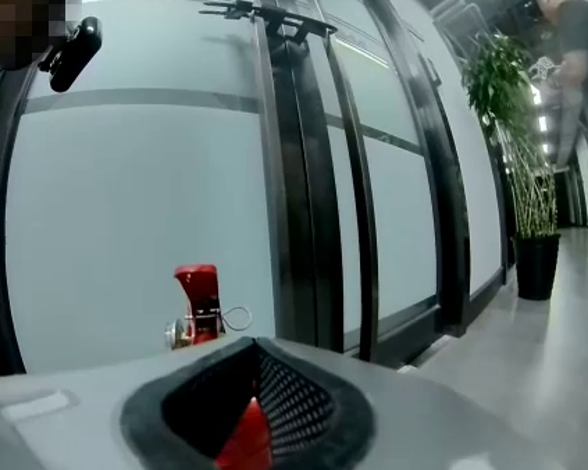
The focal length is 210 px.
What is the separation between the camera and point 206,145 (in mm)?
411

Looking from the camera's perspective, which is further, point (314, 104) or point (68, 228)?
point (314, 104)

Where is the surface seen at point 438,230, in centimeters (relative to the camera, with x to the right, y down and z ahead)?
(66.1, -2.1, 89.0)

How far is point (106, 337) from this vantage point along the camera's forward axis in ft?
0.93

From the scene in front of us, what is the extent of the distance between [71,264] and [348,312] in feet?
2.20

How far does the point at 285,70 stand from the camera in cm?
52.3

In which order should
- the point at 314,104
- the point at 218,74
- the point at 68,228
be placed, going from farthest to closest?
the point at 314,104, the point at 218,74, the point at 68,228

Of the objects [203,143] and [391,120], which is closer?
[203,143]

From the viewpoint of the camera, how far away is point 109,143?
11.97 inches

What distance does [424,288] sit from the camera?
0.82 metres

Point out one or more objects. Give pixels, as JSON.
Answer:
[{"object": "pull ring", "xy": [234, 321]}]

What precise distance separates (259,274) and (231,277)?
0.06 metres

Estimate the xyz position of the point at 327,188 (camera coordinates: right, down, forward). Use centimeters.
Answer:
(9.0, -12.4, 55.7)

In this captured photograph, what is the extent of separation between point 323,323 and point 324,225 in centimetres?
25.4

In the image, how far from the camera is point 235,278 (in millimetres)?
427

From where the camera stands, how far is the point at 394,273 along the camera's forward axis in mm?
707

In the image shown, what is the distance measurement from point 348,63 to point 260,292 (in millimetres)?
887

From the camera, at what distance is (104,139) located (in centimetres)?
29.9
